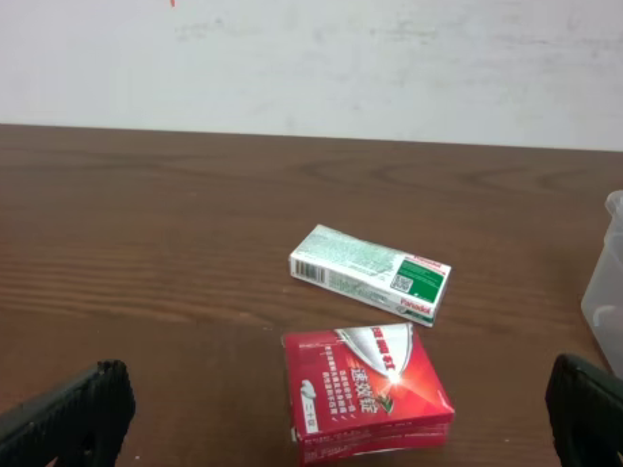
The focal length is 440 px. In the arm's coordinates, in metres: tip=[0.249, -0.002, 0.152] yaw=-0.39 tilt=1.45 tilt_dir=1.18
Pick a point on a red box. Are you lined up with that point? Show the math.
Red box: pixel (370, 404)
Spot straight below the gripper: below the image
Offset right in the image ≈ 0.029 m
Offset up in the image ≈ 0.081 m
Image right, in the arm's axes = (cos(yaw), sin(yaw)) = (cos(-0.39), sin(-0.39)) = (0.925, -0.380)
Image up, in the arm's axes = (-sin(yaw), cos(yaw)) = (0.380, 0.925)
Move = offset right × image right + offset up × image up = 0.029 × (0.925, -0.380) + 0.081 × (0.380, 0.925) = (0.058, 0.064) m
Goal = tip + move = (0.249, -0.002) + (0.058, 0.064) = (0.307, 0.062) m
Distance to move = √(0.058² + 0.064²) = 0.086 m
Lined up (within 0.02 m)? 0.086 ≥ 0.02, so no
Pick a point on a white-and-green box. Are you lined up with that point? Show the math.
White-and-green box: pixel (378, 275)
Spot straight below the gripper: below the image
Offset right in the image ≈ 0.044 m
Offset up in the image ≈ 0.195 m
Image right, in the arm's axes = (cos(yaw), sin(yaw)) = (cos(-0.39), sin(-0.39)) = (0.925, -0.380)
Image up, in the arm's axes = (-sin(yaw), cos(yaw)) = (0.380, 0.925)
Move = offset right × image right + offset up × image up = 0.044 × (0.925, -0.380) + 0.195 × (0.380, 0.925) = (0.115, 0.164) m
Goal = tip + move = (0.249, -0.002) + (0.115, 0.164) = (0.364, 0.162) m
Distance to move = √(0.115² + 0.164²) = 0.200 m
Lined up (within 0.02 m)? 0.200 ≥ 0.02, so no
